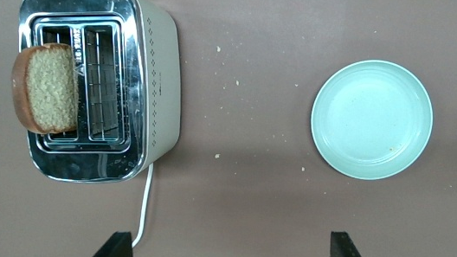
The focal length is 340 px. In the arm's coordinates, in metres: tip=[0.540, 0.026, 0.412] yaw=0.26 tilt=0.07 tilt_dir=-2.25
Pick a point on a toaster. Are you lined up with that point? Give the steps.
Toaster: at (100, 73)
Where the gripper would land: (262, 116)
Gap right in the picture ≈ -0.201 m
Gap up in the picture ≈ 0.077 m
Picture right, in the arm's axes = (cos(yaw), sin(yaw)) = (cos(0.26), sin(0.26)) = (0.966, 0.257)
Picture up, in the arm's axes = (-sin(yaw), cos(yaw)) = (-0.257, 0.966)
Move = gap right × picture right + gap up × picture up = -0.201 × (0.966, 0.257) + 0.077 × (-0.257, 0.966) = (-0.214, 0.023) m
Target = tip + move = (0.540, 0.026) + (-0.214, 0.023) = (0.326, 0.049) m
Length of the move = √((-0.214)² + 0.023²) = 0.215 m
Lined up (within 0.02 m)? 0.215 ≥ 0.02, so no
